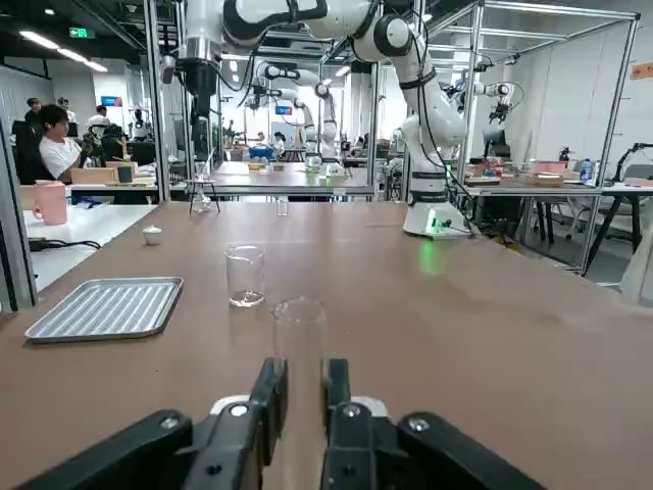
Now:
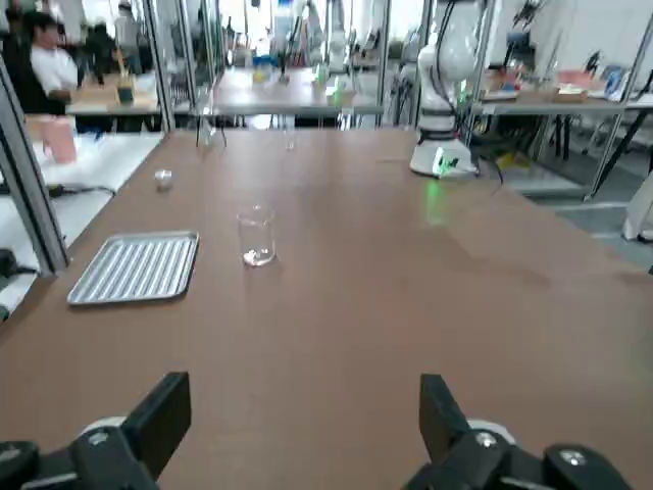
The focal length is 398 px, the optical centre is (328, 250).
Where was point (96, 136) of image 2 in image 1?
[90, 204]
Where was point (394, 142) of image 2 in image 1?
[386, 211]
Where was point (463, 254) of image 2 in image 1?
[466, 298]
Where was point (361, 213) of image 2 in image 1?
[356, 265]
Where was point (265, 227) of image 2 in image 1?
[256, 265]
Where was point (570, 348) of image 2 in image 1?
[601, 383]
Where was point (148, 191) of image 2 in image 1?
[135, 245]
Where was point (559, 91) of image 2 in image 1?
[538, 175]
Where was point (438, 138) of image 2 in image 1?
[430, 199]
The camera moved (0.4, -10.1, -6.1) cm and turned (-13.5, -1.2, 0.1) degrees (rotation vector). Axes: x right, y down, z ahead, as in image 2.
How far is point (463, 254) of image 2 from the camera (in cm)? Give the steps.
Same point in image 1: (466, 298)
Lens distortion: small
With the camera's turn undone = (466, 298) rotated by (13.5, 1.2, -0.1) degrees = (475, 204)
Parallax in y = 204 - 254 = -50 px
Pixels from centre = 204 - 250 = -46 px
Depth = (focal length * move down - pixels from centre * move ahead) / parallax = (398 * (-10.1) - (-46) * (-6.1)) / (-50) = (-4019.8 - 280.6) / (-50) = -4300.4 / (-50) = 86.0 cm
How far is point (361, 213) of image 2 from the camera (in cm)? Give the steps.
Same point in image 1: (356, 265)
Lens distortion: small
With the camera's turn undone = (356, 265) rotated by (13.5, 1.2, -0.1) degrees = (365, 170)
Parallax in y = 170 - 213 = -43 px
Pixels from centre = 170 - 250 = -80 px
Depth = (focal length * move down - pixels from centre * move ahead) / parallax = (398 * (-10.1) - (-80) * (-6.1)) / (-43) = (-4019.8 - 488) / (-43) = -4507.8 / (-43) = 104.8 cm
